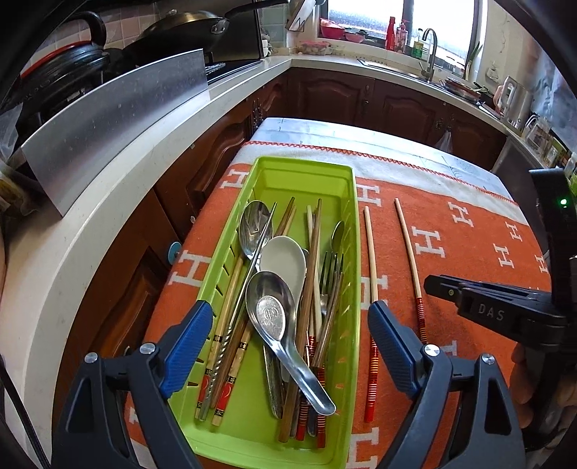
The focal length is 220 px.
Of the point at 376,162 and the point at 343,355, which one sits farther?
the point at 376,162

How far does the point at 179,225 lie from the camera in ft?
1.008

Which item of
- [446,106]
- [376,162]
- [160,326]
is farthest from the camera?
[446,106]

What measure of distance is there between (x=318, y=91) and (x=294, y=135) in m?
0.569

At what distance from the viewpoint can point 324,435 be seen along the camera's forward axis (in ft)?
0.394

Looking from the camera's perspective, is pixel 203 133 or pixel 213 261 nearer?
pixel 213 261

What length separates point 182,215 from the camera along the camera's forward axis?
0.312 m

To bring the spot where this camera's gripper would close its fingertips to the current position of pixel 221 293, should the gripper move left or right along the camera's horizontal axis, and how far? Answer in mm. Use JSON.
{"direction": "left", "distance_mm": 57}

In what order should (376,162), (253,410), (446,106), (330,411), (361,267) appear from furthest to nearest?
(446,106) > (376,162) > (361,267) > (253,410) > (330,411)

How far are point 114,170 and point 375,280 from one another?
292mm

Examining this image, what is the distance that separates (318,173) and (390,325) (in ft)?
0.699

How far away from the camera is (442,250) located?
0.768 feet

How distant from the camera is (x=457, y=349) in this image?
0.162 metres

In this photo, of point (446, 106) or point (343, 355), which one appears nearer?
point (343, 355)

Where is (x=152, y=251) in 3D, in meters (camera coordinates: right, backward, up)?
(-0.176, -0.254, -0.008)

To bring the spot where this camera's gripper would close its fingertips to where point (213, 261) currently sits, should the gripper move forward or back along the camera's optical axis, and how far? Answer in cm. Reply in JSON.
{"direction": "forward", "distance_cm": 3.7}

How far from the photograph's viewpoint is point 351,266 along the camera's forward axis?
180 mm

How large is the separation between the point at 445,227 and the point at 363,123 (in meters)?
0.765

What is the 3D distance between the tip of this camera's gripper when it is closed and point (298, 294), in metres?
0.055

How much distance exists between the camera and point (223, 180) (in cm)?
29.7

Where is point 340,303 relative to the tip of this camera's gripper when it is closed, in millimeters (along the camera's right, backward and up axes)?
(46, -53, -15)

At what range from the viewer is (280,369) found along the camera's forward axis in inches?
6.11

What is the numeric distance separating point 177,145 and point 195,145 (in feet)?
0.234

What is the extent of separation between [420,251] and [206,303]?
239mm

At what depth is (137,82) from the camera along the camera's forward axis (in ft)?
0.562

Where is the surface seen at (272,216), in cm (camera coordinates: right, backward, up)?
(-1.6, -24.2, 3.2)

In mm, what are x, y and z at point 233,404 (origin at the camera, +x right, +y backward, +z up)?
(-42, -139, -125)
